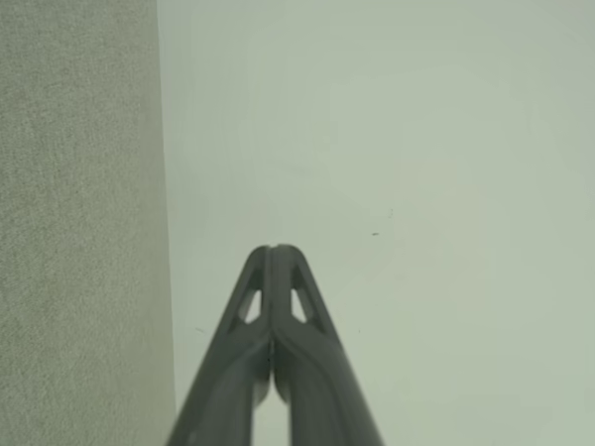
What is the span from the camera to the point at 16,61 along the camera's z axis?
164 millimetres

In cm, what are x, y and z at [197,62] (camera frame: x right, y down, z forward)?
(-11.9, -19.0, 56.2)

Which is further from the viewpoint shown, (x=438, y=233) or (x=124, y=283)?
(x=438, y=233)

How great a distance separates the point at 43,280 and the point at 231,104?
42.5cm

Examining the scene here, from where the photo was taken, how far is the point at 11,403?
18.4cm

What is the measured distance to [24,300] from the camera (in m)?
0.184

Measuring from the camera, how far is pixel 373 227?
0.649m

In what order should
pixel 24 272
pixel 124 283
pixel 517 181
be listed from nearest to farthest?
pixel 24 272, pixel 124 283, pixel 517 181

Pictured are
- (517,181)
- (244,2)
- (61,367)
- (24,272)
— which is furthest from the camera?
(517,181)

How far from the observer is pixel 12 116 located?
165 millimetres

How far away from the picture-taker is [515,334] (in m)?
0.692

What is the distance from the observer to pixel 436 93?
578 millimetres

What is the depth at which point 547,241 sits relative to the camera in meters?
0.637

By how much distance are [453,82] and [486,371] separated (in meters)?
0.416

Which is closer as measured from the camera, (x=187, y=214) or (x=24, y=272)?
(x=24, y=272)

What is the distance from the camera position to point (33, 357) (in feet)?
0.637

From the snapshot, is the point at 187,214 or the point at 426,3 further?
the point at 187,214

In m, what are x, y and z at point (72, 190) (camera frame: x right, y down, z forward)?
(-0.102, -0.015, 0.212)

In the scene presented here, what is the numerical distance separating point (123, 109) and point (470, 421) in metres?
0.710

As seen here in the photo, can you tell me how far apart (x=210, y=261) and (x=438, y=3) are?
0.431 meters

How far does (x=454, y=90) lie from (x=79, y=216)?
0.480 m

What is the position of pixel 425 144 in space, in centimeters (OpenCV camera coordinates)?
(15.6, -9.7, 60.4)

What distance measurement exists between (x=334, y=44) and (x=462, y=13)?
144 millimetres
